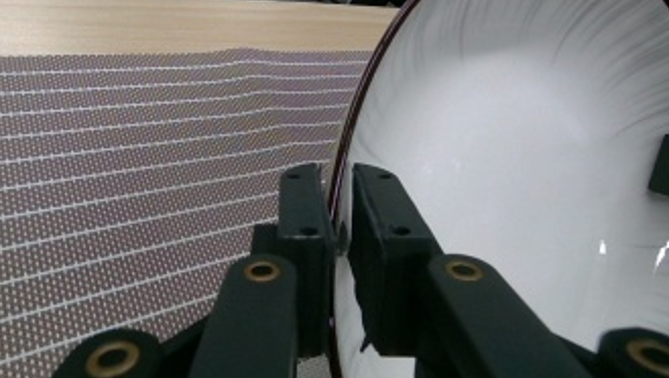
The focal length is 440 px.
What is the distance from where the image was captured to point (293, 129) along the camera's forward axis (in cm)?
24.1

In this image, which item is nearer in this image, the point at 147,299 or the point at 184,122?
the point at 147,299

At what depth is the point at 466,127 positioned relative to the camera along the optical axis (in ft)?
0.550

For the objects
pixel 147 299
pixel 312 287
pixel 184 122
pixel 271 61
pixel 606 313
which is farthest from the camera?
pixel 271 61

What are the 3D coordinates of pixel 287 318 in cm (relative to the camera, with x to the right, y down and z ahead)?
(-0.7, 1.8, 6.1)

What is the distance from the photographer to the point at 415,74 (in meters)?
0.143

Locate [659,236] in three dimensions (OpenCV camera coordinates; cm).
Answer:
(13.2, 1.9, 19.0)

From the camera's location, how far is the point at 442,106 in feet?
0.520

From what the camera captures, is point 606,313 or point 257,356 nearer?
point 257,356

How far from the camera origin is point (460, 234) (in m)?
0.172

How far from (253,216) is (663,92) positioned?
17.1 cm

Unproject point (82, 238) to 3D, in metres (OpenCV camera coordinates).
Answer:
(-0.095, 0.019, 0.159)

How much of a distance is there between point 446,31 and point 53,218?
155 mm

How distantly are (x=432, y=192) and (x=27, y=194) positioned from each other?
15.3 cm

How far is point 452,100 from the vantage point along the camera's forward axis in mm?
161

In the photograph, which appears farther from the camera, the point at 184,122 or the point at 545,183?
the point at 184,122

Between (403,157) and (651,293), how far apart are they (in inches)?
4.73

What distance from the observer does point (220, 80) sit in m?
0.242

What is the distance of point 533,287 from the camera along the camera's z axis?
179 millimetres

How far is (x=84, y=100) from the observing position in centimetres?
19.6

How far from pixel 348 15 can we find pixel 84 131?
22.9 cm

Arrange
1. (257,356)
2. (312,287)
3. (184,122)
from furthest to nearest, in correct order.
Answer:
1. (184,122)
2. (312,287)
3. (257,356)

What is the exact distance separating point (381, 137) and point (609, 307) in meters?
0.122
